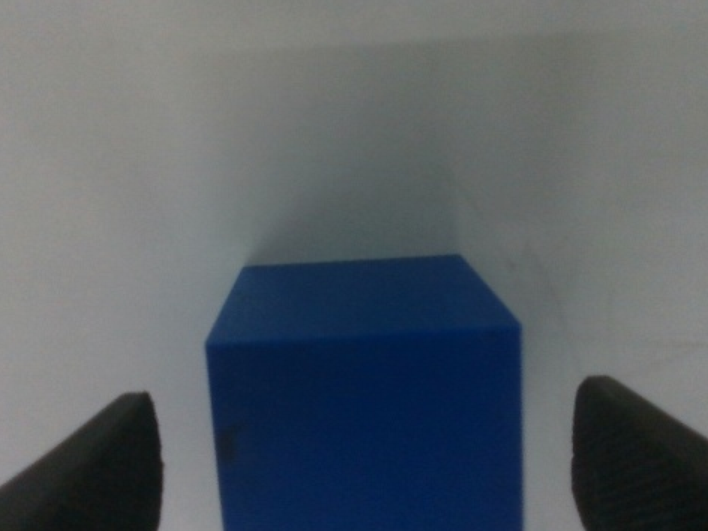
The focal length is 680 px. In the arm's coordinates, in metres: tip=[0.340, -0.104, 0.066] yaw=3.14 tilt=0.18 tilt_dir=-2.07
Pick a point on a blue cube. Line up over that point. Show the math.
Blue cube: at (366, 339)
Where the gripper would land: (373, 441)
Error right in the picture: about -0.002 m
Error up in the picture: about 0.022 m
Picture right, in the arm's axes = (cos(yaw), sin(yaw)) = (cos(3.14), sin(3.14)) = (-1.000, 0.002)
Picture up, in the arm's axes = (-sin(yaw), cos(yaw)) = (-0.002, -1.000)
Move = error right * picture right + error up * picture up = -0.002 * (-1.000, 0.002) + 0.022 * (-0.002, -1.000) = (0.002, -0.022) m
Goal = tip + move = (0.340, -0.104) + (0.002, -0.022) = (0.342, -0.126) m
Length of the move = sqrt(0.002^2 + (-0.022)^2) = 0.022 m
Lined up before moving (within 0.02 m)? 0.022 >= 0.02, so no
